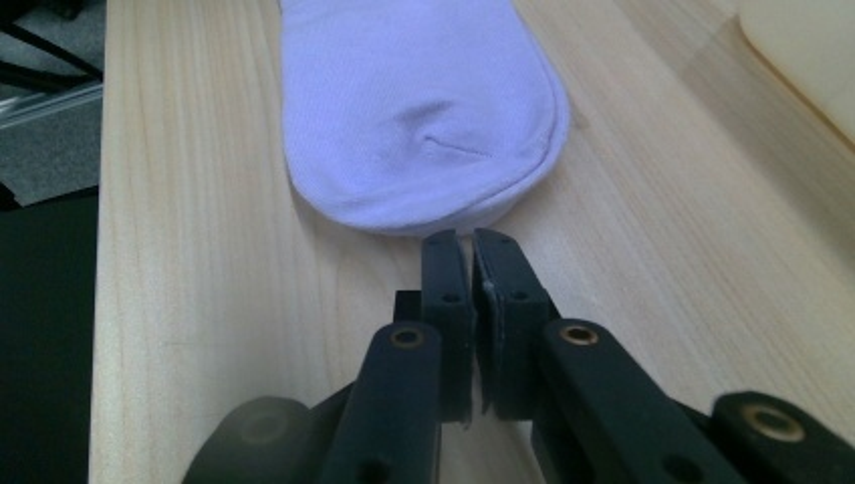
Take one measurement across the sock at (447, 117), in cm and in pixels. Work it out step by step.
Real span ≈ 8.5 cm
Edges: (283, 117), (569, 117)
Span in pixels = 569 − 283 = 286 px
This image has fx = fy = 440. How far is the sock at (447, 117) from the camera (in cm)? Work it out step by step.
Depth = focal length × real span ÷ span in pixels = 440 × 8.5 ÷ 286 = 13.1 cm
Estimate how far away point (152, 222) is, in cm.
13.2
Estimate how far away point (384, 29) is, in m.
0.15
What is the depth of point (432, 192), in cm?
10.7
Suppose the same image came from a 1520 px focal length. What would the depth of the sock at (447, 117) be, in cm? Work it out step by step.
Depth = focal length × real span ÷ span in pixels = 1520 × 8.5 ÷ 286 = 45.2 cm
